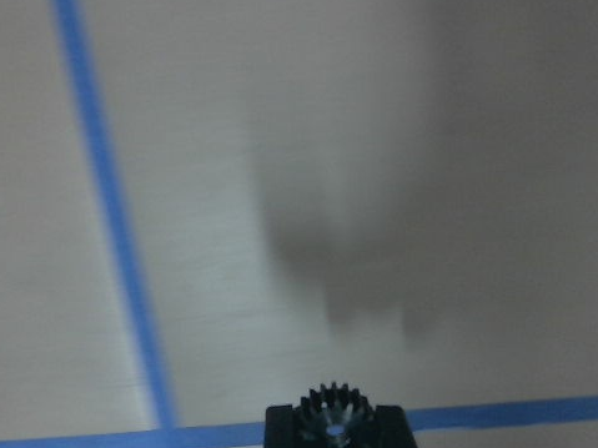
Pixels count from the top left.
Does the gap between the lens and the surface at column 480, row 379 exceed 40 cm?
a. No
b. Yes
a.
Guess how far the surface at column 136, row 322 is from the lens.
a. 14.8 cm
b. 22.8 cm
b.
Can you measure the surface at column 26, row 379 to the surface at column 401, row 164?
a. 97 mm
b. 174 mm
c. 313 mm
b.
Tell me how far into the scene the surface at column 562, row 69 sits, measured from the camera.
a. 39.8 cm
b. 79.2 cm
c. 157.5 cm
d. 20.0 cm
d.
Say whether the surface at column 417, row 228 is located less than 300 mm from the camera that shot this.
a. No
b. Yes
b.
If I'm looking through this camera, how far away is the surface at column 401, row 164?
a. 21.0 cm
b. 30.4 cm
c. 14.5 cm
a.
